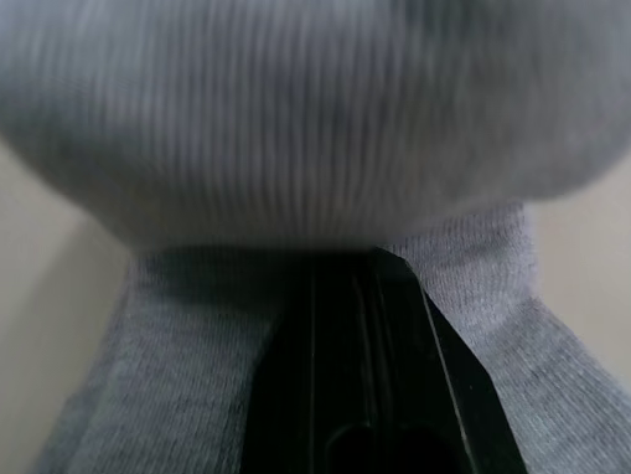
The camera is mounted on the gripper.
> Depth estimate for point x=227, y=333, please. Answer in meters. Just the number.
0.088
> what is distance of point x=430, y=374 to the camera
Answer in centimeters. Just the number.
6.1
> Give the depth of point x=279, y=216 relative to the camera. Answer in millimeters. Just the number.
65
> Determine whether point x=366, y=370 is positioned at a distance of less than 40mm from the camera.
No
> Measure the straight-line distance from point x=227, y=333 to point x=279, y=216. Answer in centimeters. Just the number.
3.2
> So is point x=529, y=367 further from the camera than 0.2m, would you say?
No
